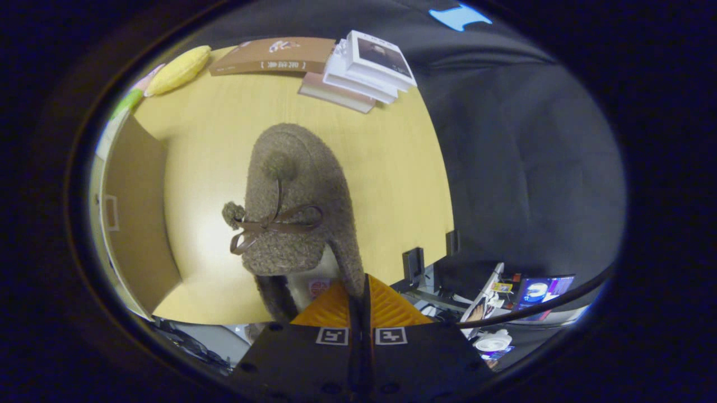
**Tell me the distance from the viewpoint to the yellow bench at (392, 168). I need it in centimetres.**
38.8 centimetres

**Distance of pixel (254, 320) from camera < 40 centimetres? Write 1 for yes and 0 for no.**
1

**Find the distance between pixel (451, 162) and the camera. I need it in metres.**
0.908 metres

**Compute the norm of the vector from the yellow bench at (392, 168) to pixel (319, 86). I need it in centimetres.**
25.5 centimetres

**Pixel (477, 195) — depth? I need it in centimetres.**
85.4 centimetres

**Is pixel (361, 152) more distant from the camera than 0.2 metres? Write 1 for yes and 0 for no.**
1

